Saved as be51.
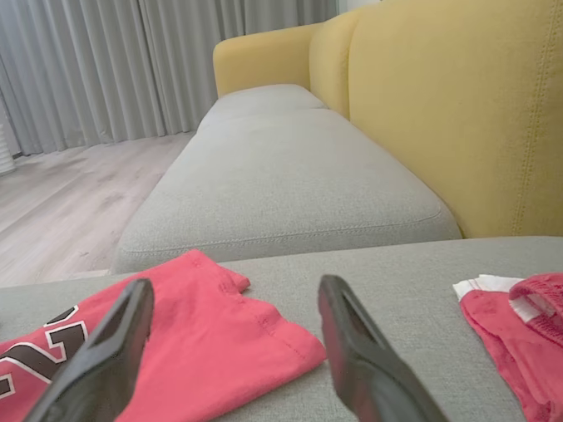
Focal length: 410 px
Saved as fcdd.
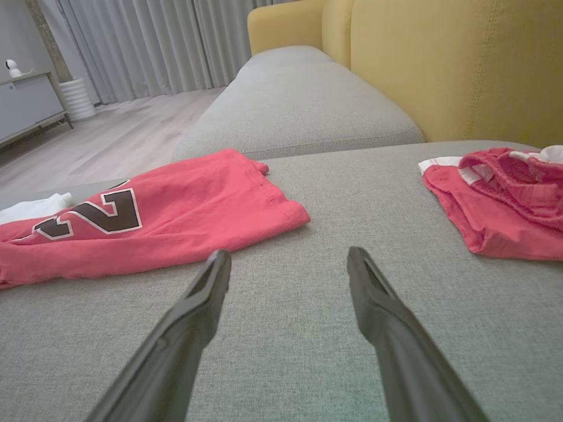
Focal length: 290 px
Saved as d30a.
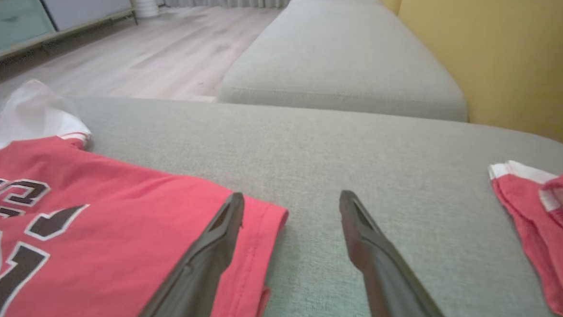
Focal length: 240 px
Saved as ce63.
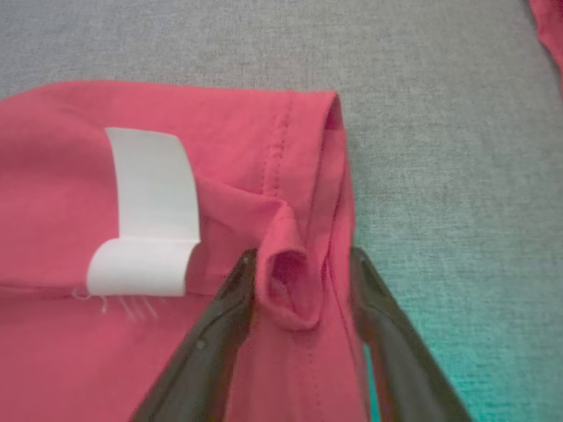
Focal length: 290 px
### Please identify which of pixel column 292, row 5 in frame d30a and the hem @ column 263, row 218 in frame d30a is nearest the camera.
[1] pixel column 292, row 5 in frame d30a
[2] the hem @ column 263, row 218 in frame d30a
[2] the hem @ column 263, row 218 in frame d30a

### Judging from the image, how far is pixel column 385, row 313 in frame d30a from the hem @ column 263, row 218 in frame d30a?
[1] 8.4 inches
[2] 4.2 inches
[2] 4.2 inches

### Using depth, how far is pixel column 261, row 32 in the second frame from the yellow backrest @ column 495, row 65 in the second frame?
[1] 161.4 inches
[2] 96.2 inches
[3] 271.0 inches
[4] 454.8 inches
[2] 96.2 inches

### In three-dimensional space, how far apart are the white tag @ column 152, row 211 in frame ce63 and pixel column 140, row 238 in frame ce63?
0.4 inches

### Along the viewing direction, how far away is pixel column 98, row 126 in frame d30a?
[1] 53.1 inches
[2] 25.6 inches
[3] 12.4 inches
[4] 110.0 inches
[3] 12.4 inches

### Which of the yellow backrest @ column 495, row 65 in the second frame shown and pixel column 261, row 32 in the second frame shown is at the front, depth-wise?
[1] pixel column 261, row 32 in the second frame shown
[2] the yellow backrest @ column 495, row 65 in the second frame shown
[2] the yellow backrest @ column 495, row 65 in the second frame shown

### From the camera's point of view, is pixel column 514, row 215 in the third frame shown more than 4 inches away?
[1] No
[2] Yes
[2] Yes

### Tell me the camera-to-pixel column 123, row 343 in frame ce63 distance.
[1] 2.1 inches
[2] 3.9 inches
[2] 3.9 inches

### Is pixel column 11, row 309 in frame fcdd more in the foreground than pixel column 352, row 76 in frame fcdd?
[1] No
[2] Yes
[2] Yes

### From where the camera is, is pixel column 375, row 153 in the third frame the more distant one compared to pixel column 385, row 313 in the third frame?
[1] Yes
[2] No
[1] Yes

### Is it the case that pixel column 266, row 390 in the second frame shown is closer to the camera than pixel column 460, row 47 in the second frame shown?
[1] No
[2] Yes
[2] Yes

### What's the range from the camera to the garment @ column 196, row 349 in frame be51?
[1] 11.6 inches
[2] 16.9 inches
[1] 11.6 inches

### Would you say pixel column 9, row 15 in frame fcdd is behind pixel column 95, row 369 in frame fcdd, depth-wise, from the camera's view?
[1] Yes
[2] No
[1] Yes

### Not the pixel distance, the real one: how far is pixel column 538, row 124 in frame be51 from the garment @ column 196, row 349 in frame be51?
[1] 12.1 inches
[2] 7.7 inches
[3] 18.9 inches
[3] 18.9 inches

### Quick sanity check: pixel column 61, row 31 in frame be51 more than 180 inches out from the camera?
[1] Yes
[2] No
[2] No

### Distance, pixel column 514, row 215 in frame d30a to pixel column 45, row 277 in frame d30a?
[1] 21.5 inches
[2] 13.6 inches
[2] 13.6 inches

